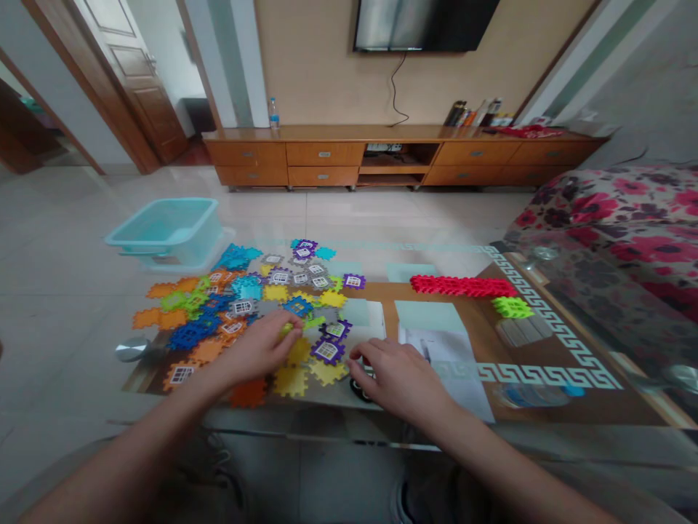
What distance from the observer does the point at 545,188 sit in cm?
110.7

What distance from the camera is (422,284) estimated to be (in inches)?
21.23

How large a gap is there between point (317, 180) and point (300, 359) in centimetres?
164.3

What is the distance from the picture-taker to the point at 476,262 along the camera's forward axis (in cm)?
141.0

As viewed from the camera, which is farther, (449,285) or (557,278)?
(557,278)

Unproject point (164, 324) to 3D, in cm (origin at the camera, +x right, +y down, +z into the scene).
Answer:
(-35.8, 16.2, 38.1)

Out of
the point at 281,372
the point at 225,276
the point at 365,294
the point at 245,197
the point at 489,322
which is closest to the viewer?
the point at 281,372

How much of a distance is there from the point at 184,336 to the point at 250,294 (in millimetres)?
154

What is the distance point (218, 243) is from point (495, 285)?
2.240 ft

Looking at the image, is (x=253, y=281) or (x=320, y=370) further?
(x=253, y=281)

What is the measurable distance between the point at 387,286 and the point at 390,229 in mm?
610

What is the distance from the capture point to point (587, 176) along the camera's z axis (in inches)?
38.20

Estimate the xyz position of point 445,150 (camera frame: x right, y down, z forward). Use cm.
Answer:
(59.4, -93.7, 156.9)

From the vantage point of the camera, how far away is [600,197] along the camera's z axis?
36.54 inches

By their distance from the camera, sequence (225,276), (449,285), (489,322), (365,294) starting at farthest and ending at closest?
(365,294) > (489,322) > (449,285) > (225,276)

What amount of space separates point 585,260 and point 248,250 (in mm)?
1157

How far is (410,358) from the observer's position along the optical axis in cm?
30.4

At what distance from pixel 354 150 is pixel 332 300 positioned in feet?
4.87

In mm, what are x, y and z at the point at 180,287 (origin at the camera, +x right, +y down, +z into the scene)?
(-381, 77, 449)

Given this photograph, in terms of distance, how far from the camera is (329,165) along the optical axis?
1545mm

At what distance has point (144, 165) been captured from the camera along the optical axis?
1.75 meters

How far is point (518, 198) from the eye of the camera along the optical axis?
2.06 meters

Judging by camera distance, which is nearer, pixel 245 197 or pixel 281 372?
pixel 281 372
